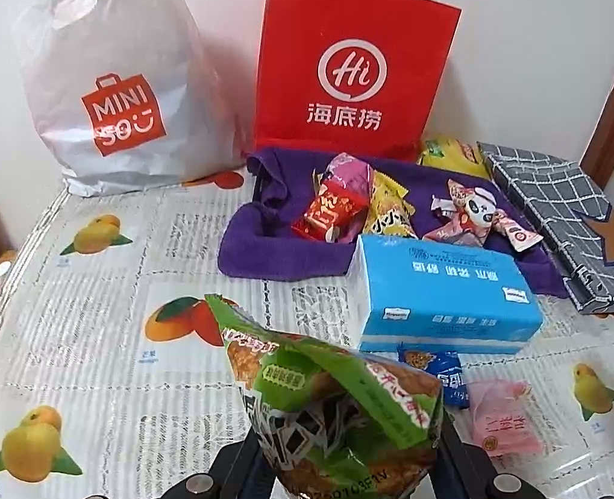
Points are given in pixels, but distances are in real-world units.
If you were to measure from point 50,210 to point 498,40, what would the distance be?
2.378ft

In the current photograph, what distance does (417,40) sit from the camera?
0.395 m

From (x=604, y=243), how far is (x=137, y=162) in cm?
68.6

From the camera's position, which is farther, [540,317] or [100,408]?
[540,317]

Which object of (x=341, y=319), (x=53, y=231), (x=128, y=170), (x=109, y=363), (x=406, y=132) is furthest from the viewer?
(x=406, y=132)

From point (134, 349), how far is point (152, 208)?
202 mm

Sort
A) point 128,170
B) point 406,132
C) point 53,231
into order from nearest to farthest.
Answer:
point 53,231 < point 128,170 < point 406,132

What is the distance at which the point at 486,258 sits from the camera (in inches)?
12.01

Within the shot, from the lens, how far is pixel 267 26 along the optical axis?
0.381 metres

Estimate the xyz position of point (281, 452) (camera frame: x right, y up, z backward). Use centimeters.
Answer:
(-0.7, -4.4, -7.2)

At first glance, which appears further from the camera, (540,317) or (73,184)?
(73,184)

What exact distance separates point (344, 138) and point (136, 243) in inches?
11.51

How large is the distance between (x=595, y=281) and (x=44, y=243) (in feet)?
2.139

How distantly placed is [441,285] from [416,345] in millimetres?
52

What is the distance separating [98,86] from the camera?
34.6 cm

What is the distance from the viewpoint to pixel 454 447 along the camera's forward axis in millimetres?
76

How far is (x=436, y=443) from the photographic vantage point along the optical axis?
75 mm

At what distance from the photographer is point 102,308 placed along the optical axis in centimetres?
29.4

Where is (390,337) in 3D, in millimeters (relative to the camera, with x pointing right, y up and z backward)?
(63, -66, -269)

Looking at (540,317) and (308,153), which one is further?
(308,153)

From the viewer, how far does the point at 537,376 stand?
27.7 cm

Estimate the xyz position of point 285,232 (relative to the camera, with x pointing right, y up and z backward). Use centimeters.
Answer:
(-2.3, 1.8, -39.3)

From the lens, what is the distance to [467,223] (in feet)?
1.208
